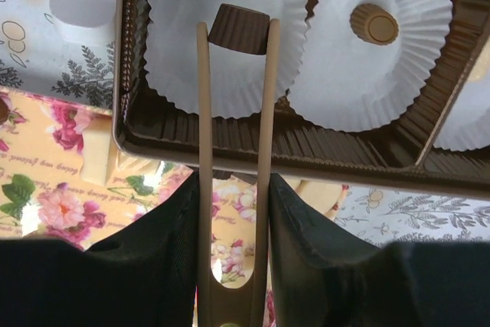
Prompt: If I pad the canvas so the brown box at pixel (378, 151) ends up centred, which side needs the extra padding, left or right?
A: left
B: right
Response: B

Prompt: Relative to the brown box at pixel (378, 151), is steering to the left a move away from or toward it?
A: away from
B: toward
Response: A

